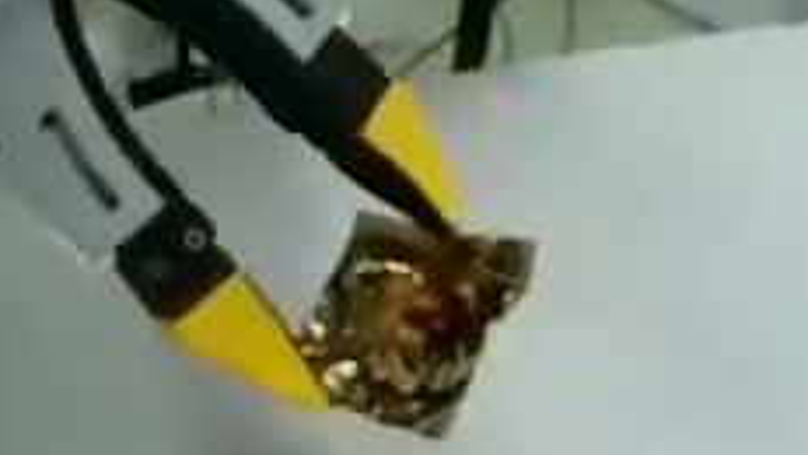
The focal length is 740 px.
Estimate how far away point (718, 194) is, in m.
0.44
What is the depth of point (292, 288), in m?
0.34
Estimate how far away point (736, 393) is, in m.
0.31
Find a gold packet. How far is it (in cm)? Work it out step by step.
Location: (407, 313)
Endpoints: (360, 411), (446, 244)
Span in pixels = sqrt((446 - 360)^2 + (411 - 244)^2) = 188 px
Physical span: about 5.3 cm
Depth = focal length * physical span / span in pixels = 740 * 5.3 / 188 = 20.9 cm
